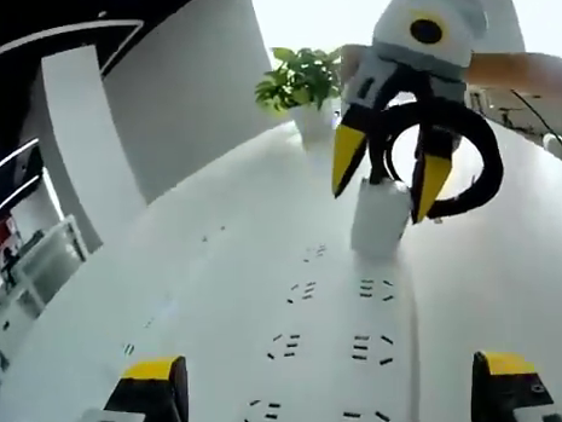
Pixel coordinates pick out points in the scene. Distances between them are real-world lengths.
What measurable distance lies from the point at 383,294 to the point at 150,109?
3620 mm

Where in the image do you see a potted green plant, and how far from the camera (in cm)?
(302, 81), 77.2 cm

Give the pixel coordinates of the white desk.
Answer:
(554,287)

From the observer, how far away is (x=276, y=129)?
1.51 meters

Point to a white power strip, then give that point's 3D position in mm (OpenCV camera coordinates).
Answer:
[336, 335], at (29, 68, 126)

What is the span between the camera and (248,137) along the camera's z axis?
2.67 m

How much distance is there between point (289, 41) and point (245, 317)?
2.46m

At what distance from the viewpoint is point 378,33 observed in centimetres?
15.7

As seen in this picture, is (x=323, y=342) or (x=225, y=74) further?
(x=225, y=74)

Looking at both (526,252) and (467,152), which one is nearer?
(526,252)

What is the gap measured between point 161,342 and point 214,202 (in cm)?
37.1

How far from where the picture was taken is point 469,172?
304mm

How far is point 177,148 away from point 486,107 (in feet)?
11.20

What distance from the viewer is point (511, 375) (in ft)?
0.15

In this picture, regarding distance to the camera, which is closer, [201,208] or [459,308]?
[459,308]

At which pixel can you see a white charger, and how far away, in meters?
(378, 217), 0.161 meters

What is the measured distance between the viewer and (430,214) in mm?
167

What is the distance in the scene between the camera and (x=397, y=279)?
157 mm

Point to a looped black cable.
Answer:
[487,160]

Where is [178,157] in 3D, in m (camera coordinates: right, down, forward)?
(-1.362, -0.714, 3.137)

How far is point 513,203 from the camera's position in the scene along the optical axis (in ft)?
0.67

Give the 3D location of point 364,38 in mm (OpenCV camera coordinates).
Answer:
(627, -1516, 1753)
